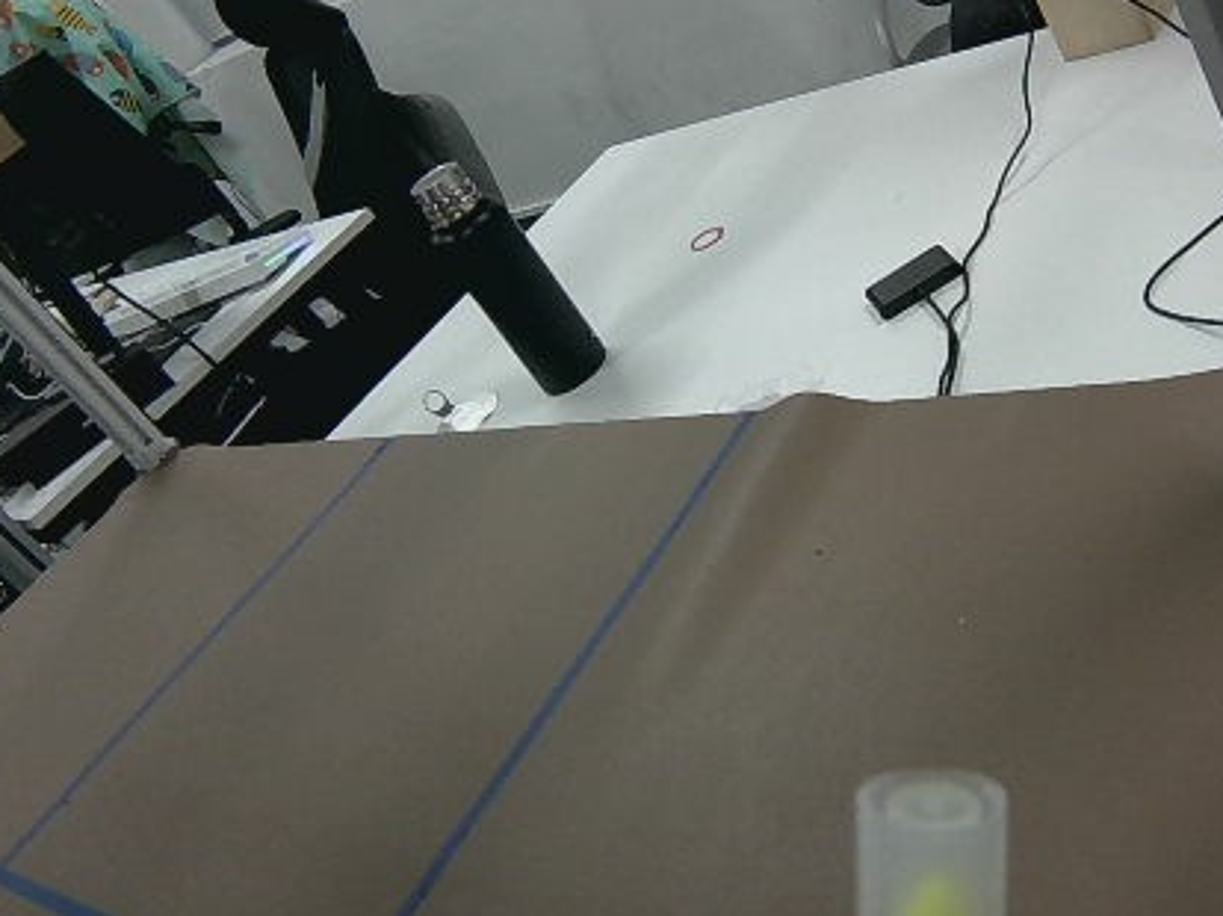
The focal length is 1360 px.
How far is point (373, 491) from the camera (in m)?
1.043
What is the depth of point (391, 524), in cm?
98.1
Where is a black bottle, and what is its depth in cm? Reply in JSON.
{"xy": [521, 294], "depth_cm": 121.6}
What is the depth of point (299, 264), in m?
2.115
